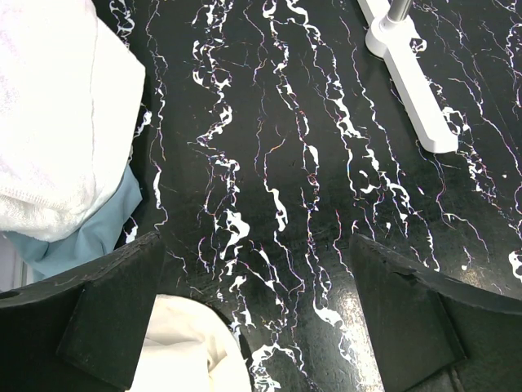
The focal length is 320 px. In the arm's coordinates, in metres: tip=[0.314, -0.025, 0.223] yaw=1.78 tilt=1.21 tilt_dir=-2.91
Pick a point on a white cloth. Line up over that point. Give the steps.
White cloth: at (191, 354)
Going straight down, the gripper lands at: (269, 281)
Offset right in the picture ≈ -0.073 m
Offset up in the picture ≈ -0.071 m
Picture right, in the arm's axes = (cos(yaw), sin(yaw)) = (cos(1.78), sin(1.78)) = (-0.208, 0.978)
Picture up, in the arm's axes = (-sin(yaw), cos(yaw)) = (-0.978, -0.208)
Move = offset right · picture right + offset up · picture up = -0.073 · (-0.208, 0.978) + (-0.071) · (-0.978, -0.208) = (0.085, -0.057) m
New position = tip + move = (0.314, -0.025) + (0.085, -0.057) = (0.399, -0.082) m
Length of the move = √(0.085² + (-0.057)²) = 0.102 m
Already lined up (within 0.02 m)? 0.102 ≥ 0.02, so no
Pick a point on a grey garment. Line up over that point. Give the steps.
Grey garment: at (93, 241)
Going straight down, the gripper lands at: (269, 281)
Offset right in the picture ≈ -0.190 m
Offset up in the picture ≈ 0.037 m
Picture right, in the arm's axes = (cos(yaw), sin(yaw)) = (cos(1.78), sin(1.78)) = (-0.208, 0.978)
Picture up, in the arm's axes = (-sin(yaw), cos(yaw)) = (-0.978, -0.208)
Move = offset right · picture right + offset up · picture up = -0.190 · (-0.208, 0.978) + 0.037 · (-0.978, -0.208) = (0.003, -0.194) m
New position = tip + move = (0.314, -0.025) + (0.003, -0.194) = (0.317, -0.219) m
Length of the move = √(0.003² + (-0.194)²) = 0.194 m
Already lined up (within 0.02 m)? 0.194 ≥ 0.02, so no
